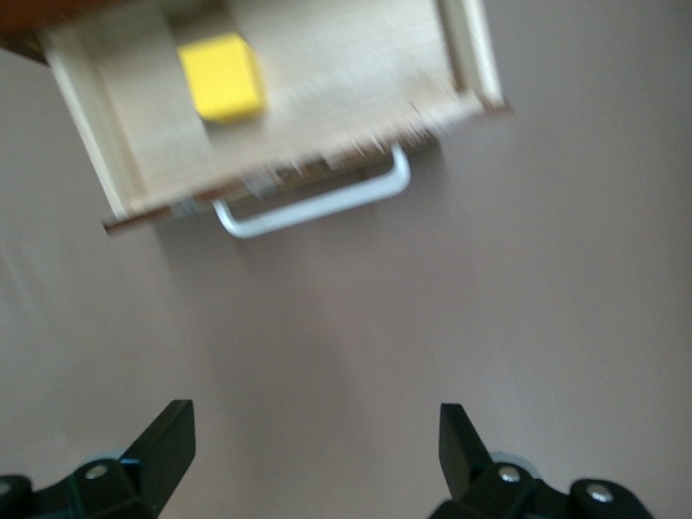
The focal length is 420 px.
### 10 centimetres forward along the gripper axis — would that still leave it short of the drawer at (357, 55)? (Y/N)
Y

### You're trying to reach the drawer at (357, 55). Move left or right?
right

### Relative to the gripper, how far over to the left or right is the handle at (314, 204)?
left: 1.8 centimetres

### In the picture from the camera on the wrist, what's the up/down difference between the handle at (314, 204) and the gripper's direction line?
up: 8.5 centimetres

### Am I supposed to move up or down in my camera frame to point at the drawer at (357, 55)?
up

